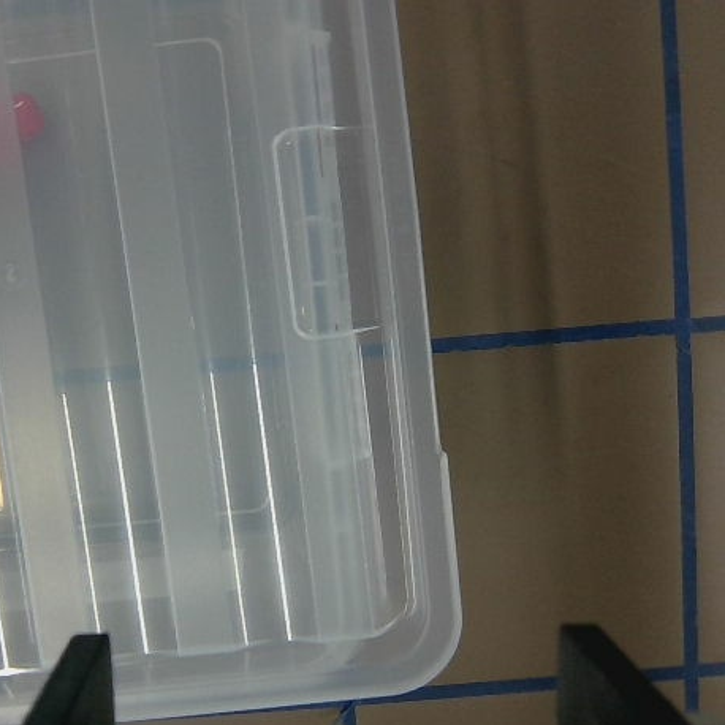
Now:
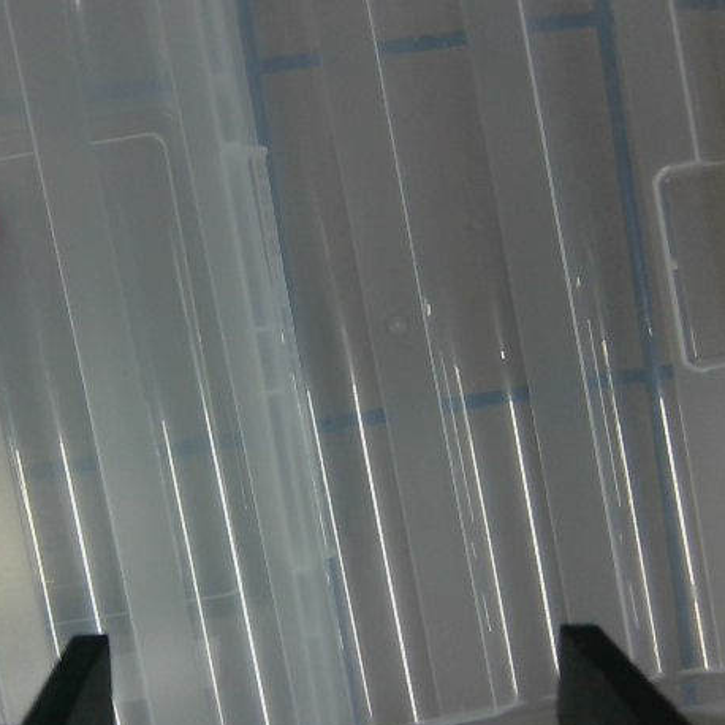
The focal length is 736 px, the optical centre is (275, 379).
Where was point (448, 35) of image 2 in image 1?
out of view
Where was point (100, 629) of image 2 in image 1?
[131, 536]
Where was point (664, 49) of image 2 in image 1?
out of view
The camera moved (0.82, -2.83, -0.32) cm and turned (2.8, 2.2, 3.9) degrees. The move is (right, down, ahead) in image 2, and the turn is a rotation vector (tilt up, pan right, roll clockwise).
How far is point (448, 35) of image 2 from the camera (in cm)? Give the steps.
Same point in image 1: out of view, so can't triangulate
Estimated depth ≈ 48.4 cm
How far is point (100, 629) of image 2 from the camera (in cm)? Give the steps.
Same point in image 1: (131, 536)
Lens distortion: small
Without the rotation = (131, 536) rotated by (-2.8, -2.2, -3.9) degrees = (112, 586)
Disparity in y = 586 - 629 = -43 px
Pixels from centre = 586 - 379 = 207 px
Depth = (focal length × move down - pixels from centre × move ahead) / disparity = (736 × (-2.83) - 207 × (-0.32)) / (-43) = (-2082.88 - (-66.24)) / (-43) = -2016.64 / (-43) = 46.9 cm
